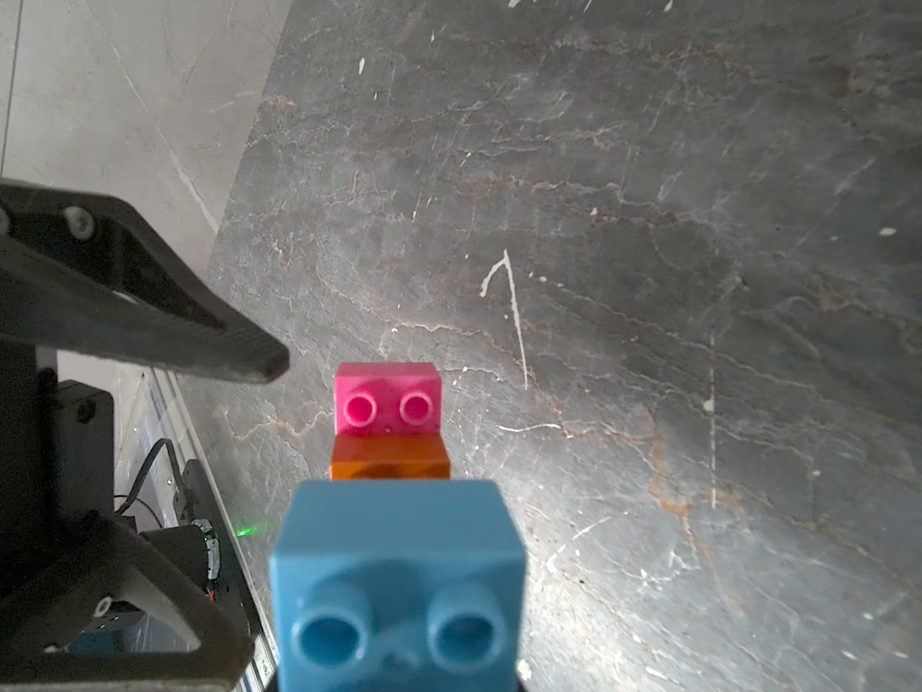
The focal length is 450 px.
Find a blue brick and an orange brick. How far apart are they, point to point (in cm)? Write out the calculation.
Blue brick: pixel (397, 558), depth: about 5.8 cm
Orange brick: pixel (406, 455), depth: about 10.9 cm
Offset across the image: about 0.7 cm
Depth offset = 10.9 - 5.8 = 5.1 cm
Straight-line distance = sqrt(offset across the image^2 + depth offset^2) = sqrt(0.7^2 + 5.1^2) = 5.1 cm
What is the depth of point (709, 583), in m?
0.168
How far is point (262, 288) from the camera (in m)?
0.414
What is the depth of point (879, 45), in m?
0.143
